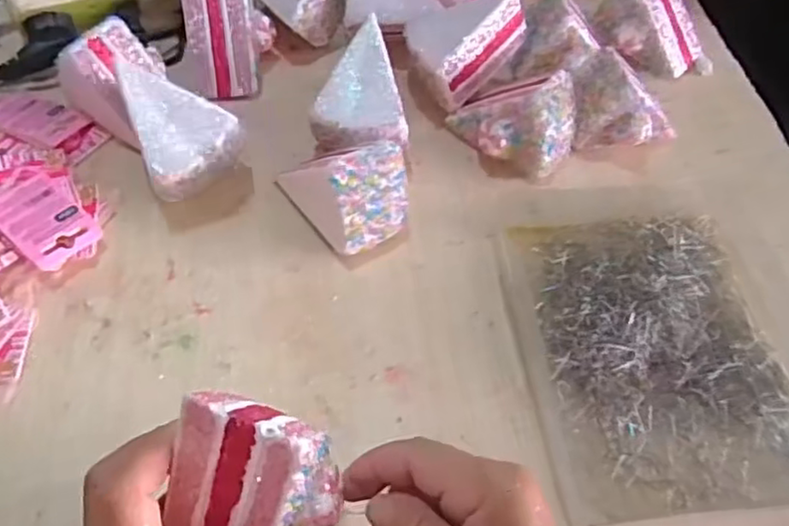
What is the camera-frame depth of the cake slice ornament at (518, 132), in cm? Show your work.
Opposite edges: (445, 123), (575, 123)
True size parallel to the image plane ~ 9.4 cm
Apparent size = 575 - 445 = 130 px
Focal length ~ 660 px
Depth = focal length * true size / apparent size = 660 * 9.4 / 130 = 47.7 cm
